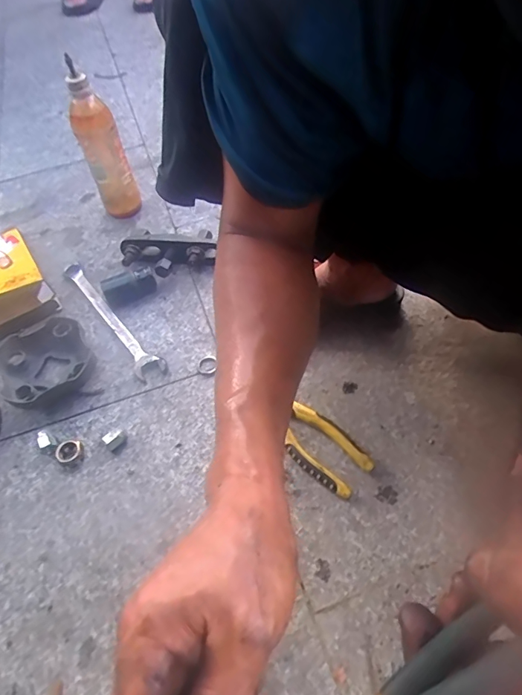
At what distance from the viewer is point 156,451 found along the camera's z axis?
0.519m

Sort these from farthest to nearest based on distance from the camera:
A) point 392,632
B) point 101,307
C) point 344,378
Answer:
point 101,307 > point 344,378 > point 392,632

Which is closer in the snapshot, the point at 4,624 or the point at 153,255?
the point at 4,624

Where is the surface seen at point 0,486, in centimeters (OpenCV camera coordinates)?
(-29.7, 15.9, 50.5)

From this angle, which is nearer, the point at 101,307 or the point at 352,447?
the point at 352,447

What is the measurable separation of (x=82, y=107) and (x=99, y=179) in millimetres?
98

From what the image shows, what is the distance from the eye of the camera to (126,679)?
0.168 m

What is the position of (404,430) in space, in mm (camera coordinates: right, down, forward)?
(164, 95, 509)

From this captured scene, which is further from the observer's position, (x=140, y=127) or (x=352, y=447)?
(x=140, y=127)

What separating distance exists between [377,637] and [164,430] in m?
0.305

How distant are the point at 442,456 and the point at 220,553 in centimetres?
36.6

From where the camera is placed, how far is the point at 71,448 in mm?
524

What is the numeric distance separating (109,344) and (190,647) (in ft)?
1.617

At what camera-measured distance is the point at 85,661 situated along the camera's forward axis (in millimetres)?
402

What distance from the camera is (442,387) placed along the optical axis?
538 mm

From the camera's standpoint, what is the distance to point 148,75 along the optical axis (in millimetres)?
1115

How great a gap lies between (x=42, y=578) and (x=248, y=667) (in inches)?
14.31

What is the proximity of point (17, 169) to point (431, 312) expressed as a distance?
2.688ft

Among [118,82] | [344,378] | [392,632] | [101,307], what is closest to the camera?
[392,632]

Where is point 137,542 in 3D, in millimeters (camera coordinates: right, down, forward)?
(-127, 202, 459)

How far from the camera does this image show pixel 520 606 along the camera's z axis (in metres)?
0.151

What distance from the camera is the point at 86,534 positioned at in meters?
0.470

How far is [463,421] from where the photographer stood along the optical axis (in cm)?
51.0
